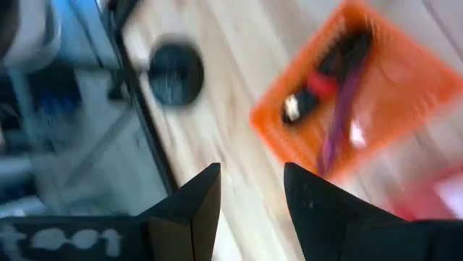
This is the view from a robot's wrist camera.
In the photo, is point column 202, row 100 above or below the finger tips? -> In the photo, point column 202, row 100 is above the finger tips.
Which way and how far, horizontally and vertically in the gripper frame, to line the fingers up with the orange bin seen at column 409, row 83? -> It's 156 millimetres to the right and 24 millimetres up.
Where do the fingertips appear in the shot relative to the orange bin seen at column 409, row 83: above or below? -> In the shot, the fingertips are below the orange bin seen at column 409, row 83.
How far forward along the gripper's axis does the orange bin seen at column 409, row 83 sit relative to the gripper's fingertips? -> 127 millimetres from the fingertips.
